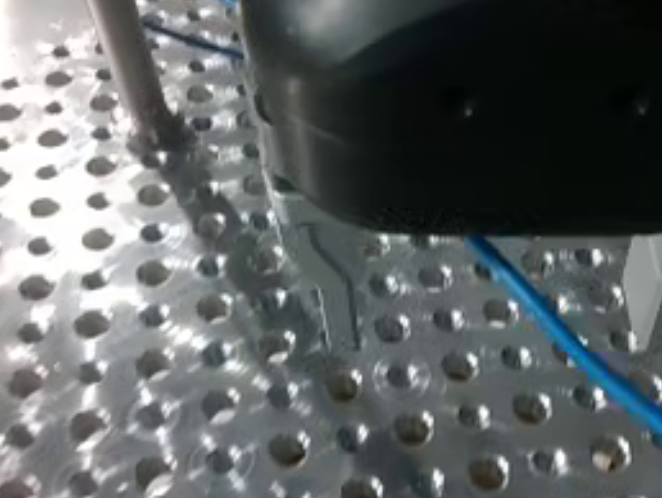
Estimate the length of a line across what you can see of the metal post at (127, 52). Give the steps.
Real size ≈ 1.1 cm
Opposite edges: (108, 60), (147, 46)
Size in the image = √((147 − 108)² + (60 − 46)²) = 41 px
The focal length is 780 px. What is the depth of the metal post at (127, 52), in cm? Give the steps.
Distance from the camera = focal length × real size / size in the image = 780 × 1.1 / 41 = 20.9 cm
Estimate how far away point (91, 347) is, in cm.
18.9
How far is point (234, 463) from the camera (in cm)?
17.3
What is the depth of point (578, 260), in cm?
21.3
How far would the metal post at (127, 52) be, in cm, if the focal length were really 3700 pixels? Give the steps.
Distance from the camera = focal length × real size / size in the image = 3700 × 1.1 / 41 = 99.3 cm
